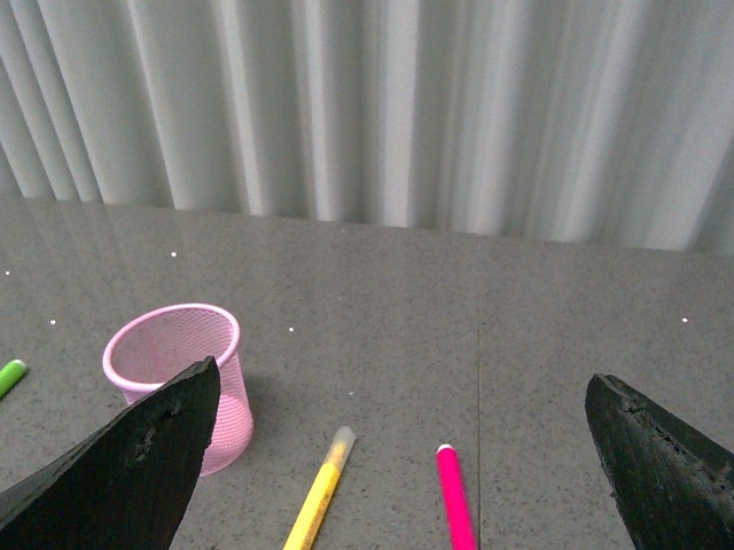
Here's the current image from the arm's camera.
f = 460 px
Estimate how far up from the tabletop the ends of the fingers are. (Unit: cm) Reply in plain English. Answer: The fingertips are 22.2 centimeters off the tabletop.
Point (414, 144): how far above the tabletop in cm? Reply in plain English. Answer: Point (414, 144) is 12.2 centimeters above the tabletop.
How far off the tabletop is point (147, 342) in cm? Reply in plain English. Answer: Relative to the tabletop, the height of point (147, 342) is 7.8 centimeters.
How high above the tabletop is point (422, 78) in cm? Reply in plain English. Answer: Measured up from the tabletop, point (422, 78) is at 20.7 centimeters.
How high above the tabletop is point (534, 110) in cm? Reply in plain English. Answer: Relative to the tabletop, the height of point (534, 110) is 17.1 centimeters.
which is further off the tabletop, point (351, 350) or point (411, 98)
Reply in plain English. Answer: The one that's higher is point (411, 98).
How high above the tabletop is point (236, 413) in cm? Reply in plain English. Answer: Relative to the tabletop, the height of point (236, 413) is 3.8 centimeters.
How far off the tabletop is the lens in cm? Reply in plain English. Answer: The camera is 29.4 centimeters above the tabletop.
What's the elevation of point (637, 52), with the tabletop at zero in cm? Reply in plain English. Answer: Relative to the tabletop, the height of point (637, 52) is 24.3 centimeters.
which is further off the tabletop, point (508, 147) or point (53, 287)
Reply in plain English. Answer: The one that's higher is point (508, 147).
